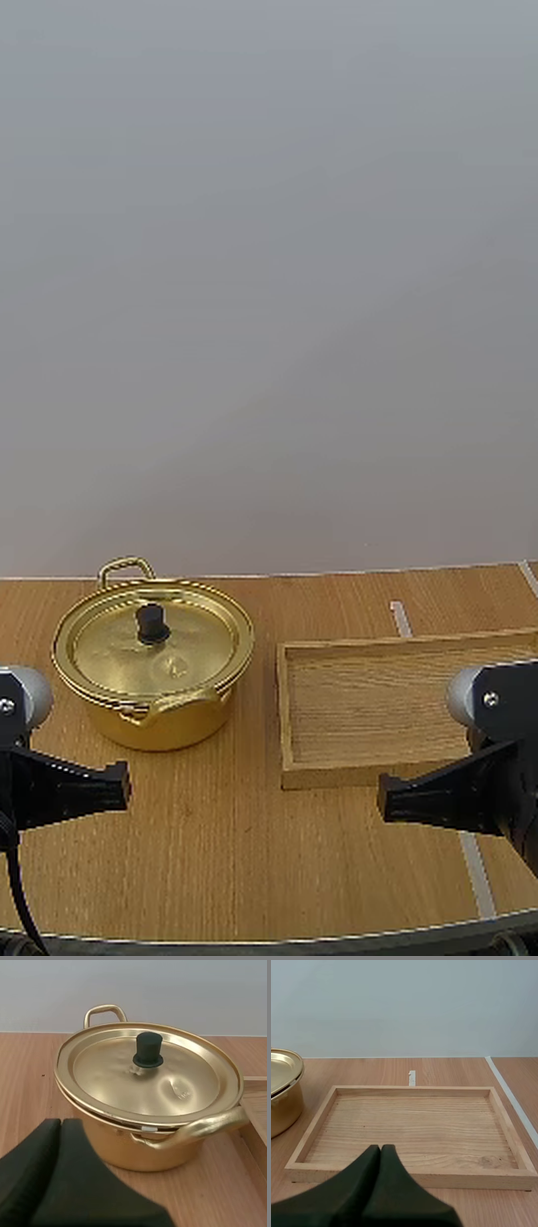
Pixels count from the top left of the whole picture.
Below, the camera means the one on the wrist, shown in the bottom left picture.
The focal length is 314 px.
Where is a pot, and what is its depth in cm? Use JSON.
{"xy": [151, 1136], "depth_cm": 22.6}
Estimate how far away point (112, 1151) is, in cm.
26.1
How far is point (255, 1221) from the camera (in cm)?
23.7
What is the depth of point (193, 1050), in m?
0.32
